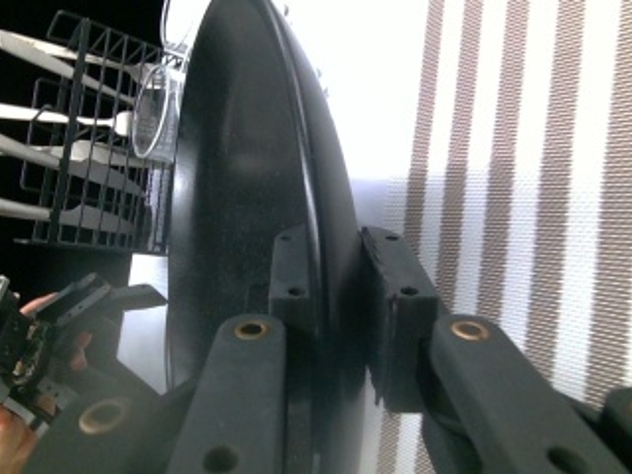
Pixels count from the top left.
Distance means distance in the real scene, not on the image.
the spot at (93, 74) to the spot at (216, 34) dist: 30.8 centimetres
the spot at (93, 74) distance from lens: 43.8 centimetres
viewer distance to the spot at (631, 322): 15.3 centimetres
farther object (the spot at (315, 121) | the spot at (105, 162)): the spot at (105, 162)
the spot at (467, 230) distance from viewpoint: 20.4 centimetres
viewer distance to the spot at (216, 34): 20.3 centimetres
